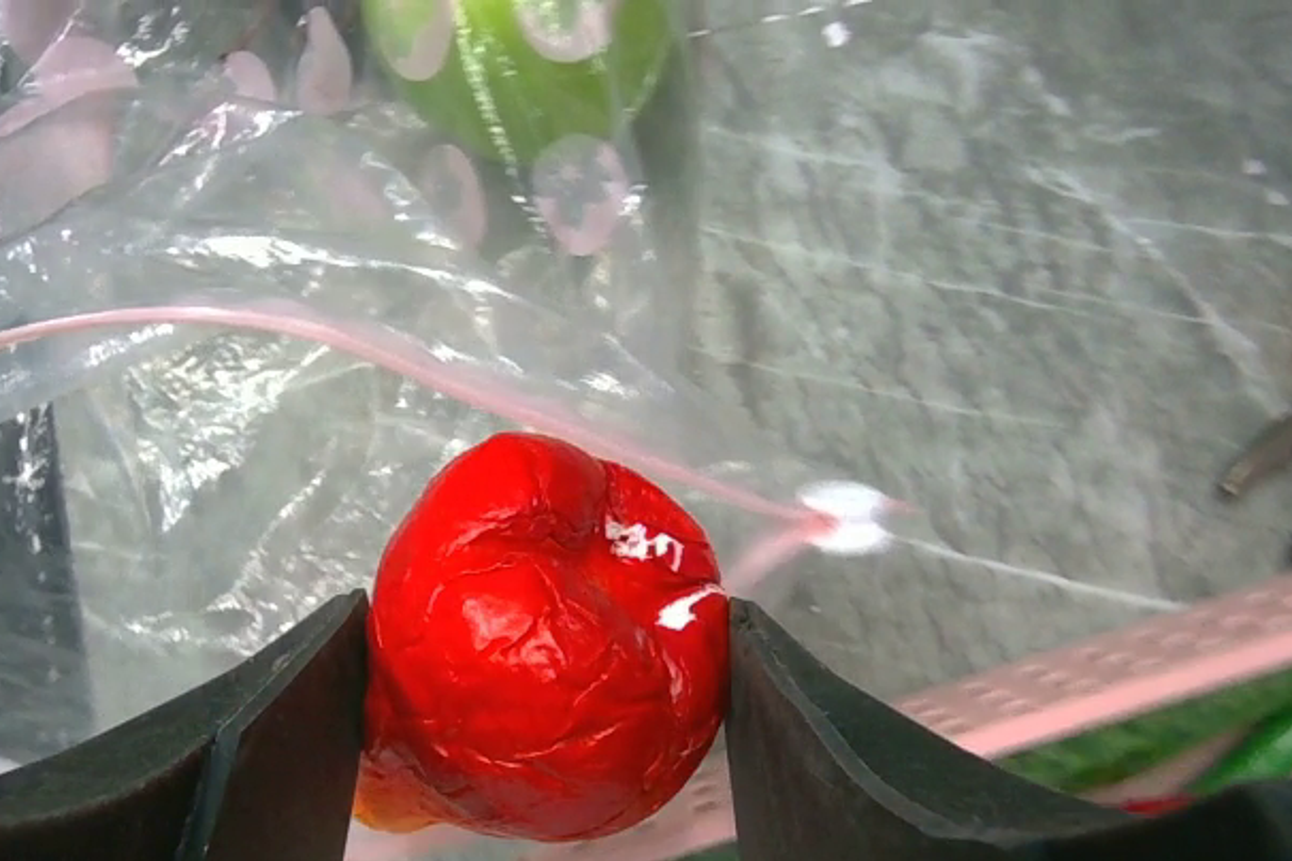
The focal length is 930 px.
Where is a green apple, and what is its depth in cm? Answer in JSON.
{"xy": [523, 73], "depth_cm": 20.5}
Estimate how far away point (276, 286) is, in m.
0.27
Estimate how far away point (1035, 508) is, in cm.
25.9
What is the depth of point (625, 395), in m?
0.27
